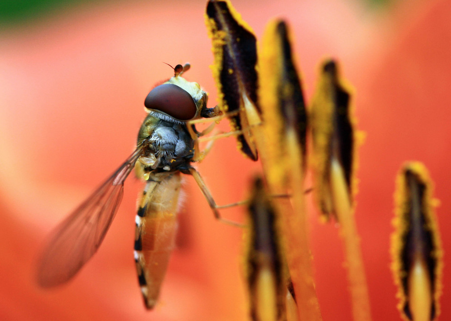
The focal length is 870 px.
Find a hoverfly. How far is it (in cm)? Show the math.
Position in the image: (155, 199)
Edges: (54, 285), (200, 89)
Size in pixels = √((200 − 54)² + (285 − 89)²) = 244 px
Physical size ≈ 1.0 cm
Distance from the camera = focal length × physical size ÷ size in pixels = 870 × 1.0 ÷ 244 = 3.6 cm
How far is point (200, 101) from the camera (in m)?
0.03
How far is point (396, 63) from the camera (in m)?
0.04
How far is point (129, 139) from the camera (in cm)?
4.1
